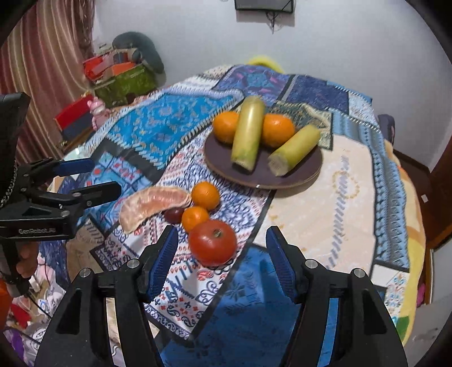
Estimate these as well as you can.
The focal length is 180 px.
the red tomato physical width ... 4.6 centimetres
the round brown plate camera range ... 27.4 centimetres
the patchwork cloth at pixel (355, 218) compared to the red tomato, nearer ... The red tomato
